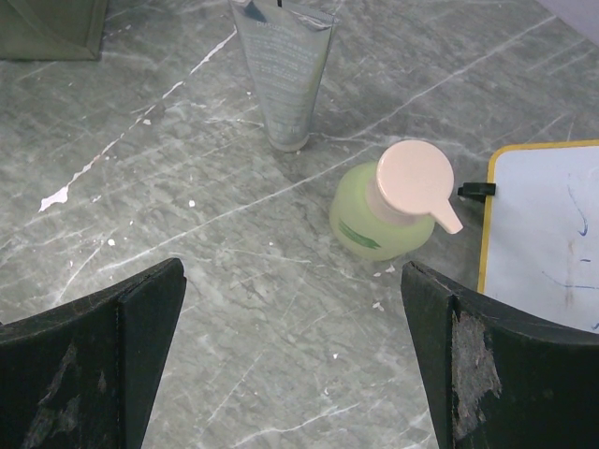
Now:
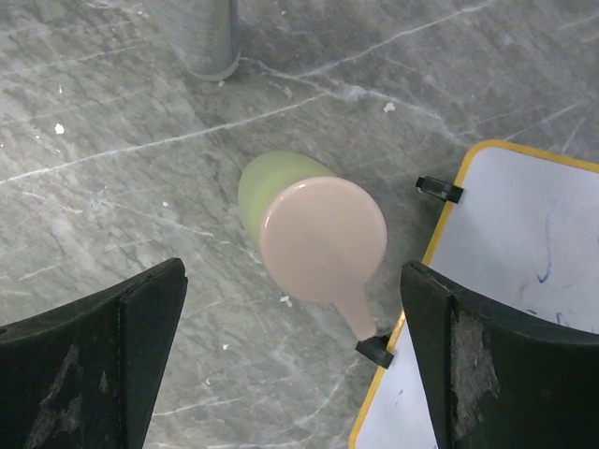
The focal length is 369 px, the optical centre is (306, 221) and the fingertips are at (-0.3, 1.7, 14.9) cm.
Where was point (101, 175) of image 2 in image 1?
[222, 230]
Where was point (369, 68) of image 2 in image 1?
[399, 122]
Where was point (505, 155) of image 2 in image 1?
[519, 154]
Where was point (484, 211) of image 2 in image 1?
[517, 196]
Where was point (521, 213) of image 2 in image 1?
[547, 189]
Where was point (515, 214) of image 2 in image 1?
[542, 191]
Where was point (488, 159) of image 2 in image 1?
[507, 160]
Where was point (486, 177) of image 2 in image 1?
[510, 172]
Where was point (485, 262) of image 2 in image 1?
[532, 233]
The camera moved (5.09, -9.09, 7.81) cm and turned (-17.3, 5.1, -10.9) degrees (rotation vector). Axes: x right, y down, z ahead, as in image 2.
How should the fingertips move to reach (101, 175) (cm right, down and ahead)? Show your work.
Match in image 1: (222, 230)
Lens distortion: small
Corrected for the turn = (222, 230) rotated by (17.3, -5.1, 10.9) degrees = (193, 94)
Shift in x = 193 - 101 = 92 px
Pixels from centre = 193 - 306 = -113 px
Depth = (focal length · move right - pixels from centre · move ahead) / shift = (369 · 5.09 - (-113) · 7.81) / 92 = (1878.21 - (-882.53)) / 92 = 2760.74 / 92 = 30.0 cm
Right of the camera = (x - centre x) · depth / focal length = (101 - 306) · 30.0 / 369 = -16.7 cm
Down from the camera = (y - centre y) · depth / focal length = (175 - 221) · 30.0 / 369 = -3.7 cm
From the fingertips = (right, down, depth) - fingertips = (-16.7, -3.7, 30.0) - (-0.3, 1.7, 14.9) = (-16.4, -5.4, 15.1) cm
Between the fingers? no
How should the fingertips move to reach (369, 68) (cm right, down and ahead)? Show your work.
Match in image 1: (399, 122)
Lens distortion: small
Corrected for the turn = (399, 122) rotated by (17.3, -5.1, 10.9) degrees = (405, 12)
Shift in y = 12 - 68 = -56 px
Pixels from centre = 12 - 221 = -209 px
Depth = (focal length · move down - pixels from centre · move ahead) / shift = (369 · (-9.09) - (-209) · 7.81) / (-56) = (-3354.21 - (-1632.29)) / (-56) = -1721.92 / (-56) = 30.7 cm
Right of the camera = (x - centre x) · depth / focal length = (369 - 306) · 30.7 / 369 = 5.2 cm
Down from the camera = (y - centre y) · depth / focal length = (68 - 221) · 30.7 / 369 = -12.7 cm
From the fingertips = (right, down, depth) - fingertips = (5.2, -12.7, 30.7) - (-0.3, 1.7, 14.9) = (5.5, -14.4, 15.8) cm
Between the fingers? no
